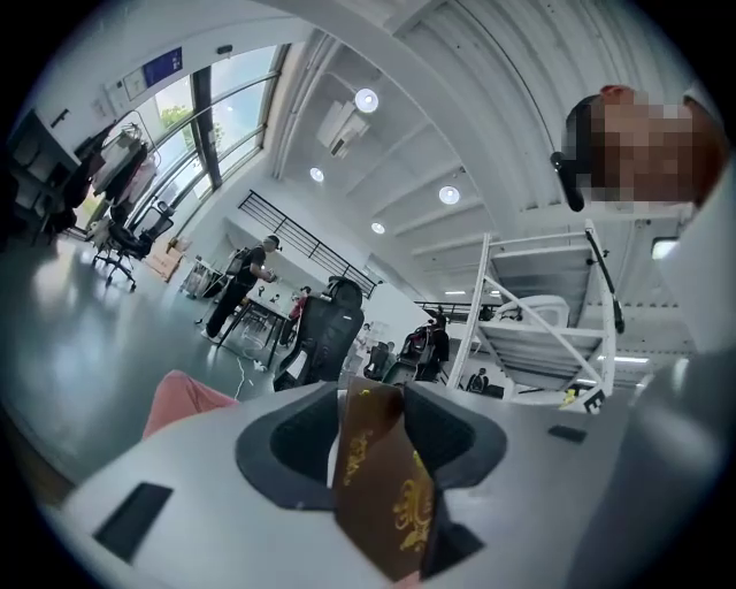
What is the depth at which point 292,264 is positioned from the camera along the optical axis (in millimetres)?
5882

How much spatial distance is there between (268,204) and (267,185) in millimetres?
779

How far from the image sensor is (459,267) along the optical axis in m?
7.403

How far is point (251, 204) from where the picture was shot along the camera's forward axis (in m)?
5.010

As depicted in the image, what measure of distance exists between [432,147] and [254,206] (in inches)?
236.10

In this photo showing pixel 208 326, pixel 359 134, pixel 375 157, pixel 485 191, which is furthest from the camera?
pixel 375 157

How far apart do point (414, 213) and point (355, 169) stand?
2.649 m

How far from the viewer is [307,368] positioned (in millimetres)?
935

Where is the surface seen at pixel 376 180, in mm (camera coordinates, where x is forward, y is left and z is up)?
(5435, -256, 4065)

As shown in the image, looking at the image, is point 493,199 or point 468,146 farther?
point 493,199

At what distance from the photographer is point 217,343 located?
171.1 cm

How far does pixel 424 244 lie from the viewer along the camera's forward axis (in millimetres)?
7320

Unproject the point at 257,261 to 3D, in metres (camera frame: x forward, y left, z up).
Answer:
(2.009, 1.456, 0.444)

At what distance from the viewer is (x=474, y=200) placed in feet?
14.842

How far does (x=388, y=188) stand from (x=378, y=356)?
549.6 centimetres

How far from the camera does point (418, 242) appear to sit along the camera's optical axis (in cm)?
738.6

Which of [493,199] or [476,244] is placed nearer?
[493,199]

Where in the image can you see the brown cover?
[384,489]
